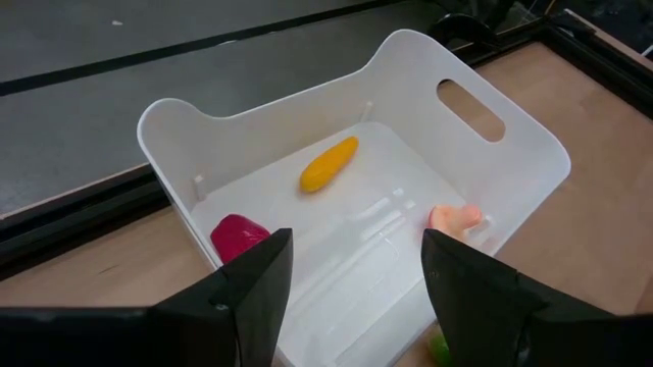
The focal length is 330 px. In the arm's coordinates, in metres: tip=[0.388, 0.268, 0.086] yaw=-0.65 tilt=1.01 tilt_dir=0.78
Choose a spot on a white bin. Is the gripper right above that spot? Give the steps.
White bin: pixel (230, 161)
Going straight down, the gripper lands at: (311, 321)
Error right in the image ≈ -0.059 m
Error up in the image ≈ 0.084 m
Image right, in the arm's axes = (cos(yaw), sin(yaw)) = (cos(-0.65), sin(-0.65)) = (0.796, -0.605)
Image up, in the arm's axes = (-sin(yaw), cos(yaw)) = (0.605, 0.796)
Move = error right * image right + error up * image up = -0.059 * (0.796, -0.605) + 0.084 * (0.605, 0.796) = (0.004, 0.103) m
Target = tip + move = (0.388, 0.268) + (0.004, 0.103) = (0.392, 0.371) m
Distance to move = sqrt(0.004^2 + 0.103^2) = 0.103 m
Lined up (within 0.02 m)? 0.103 >= 0.02, so no
